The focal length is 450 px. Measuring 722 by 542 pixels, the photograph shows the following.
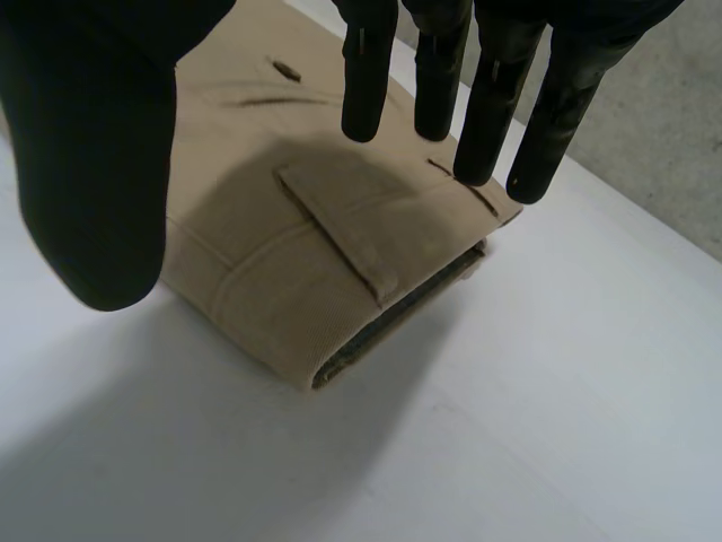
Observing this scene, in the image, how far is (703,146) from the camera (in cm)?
53.2

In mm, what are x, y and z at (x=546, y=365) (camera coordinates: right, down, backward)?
(138, 71, -322)

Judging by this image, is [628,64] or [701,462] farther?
[628,64]

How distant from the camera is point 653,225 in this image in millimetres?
564

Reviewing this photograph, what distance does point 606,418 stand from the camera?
31.1cm

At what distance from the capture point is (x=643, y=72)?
0.534 metres

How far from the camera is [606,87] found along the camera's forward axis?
55.8 cm

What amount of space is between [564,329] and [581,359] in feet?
0.090

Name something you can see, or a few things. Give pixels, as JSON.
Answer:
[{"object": "waistband", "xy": [350, 296]}]

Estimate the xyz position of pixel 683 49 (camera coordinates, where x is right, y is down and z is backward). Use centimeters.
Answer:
(37.6, -25.2, -50.9)

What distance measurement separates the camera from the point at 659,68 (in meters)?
0.526

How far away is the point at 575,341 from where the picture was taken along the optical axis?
353 millimetres

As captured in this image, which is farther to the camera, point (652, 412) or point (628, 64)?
point (628, 64)

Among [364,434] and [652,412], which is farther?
[652,412]

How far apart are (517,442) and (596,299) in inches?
7.68

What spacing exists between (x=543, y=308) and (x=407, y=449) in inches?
7.42

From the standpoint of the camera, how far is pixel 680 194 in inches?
22.10

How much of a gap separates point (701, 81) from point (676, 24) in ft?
0.236
